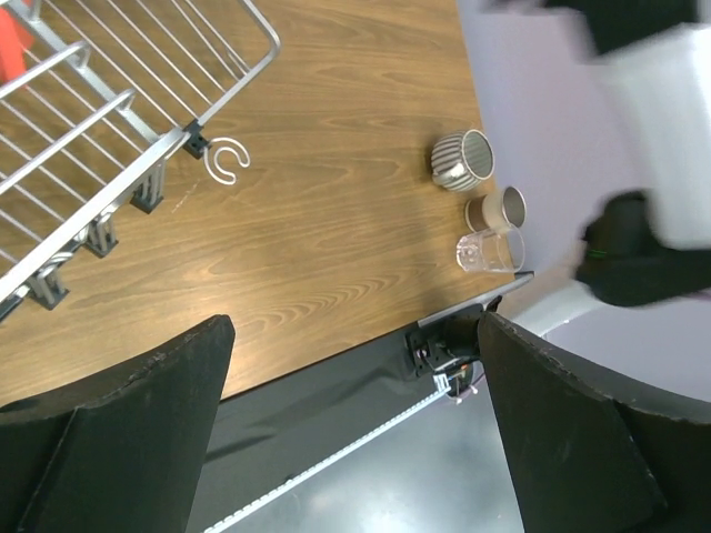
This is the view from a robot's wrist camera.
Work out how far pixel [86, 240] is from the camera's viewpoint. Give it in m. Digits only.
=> 0.356
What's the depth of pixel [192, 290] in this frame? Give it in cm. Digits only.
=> 47.1
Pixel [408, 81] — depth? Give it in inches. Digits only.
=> 29.2
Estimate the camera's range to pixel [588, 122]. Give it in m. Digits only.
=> 0.792
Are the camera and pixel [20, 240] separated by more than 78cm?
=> nope
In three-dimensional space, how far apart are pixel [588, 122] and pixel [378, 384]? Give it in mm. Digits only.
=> 611
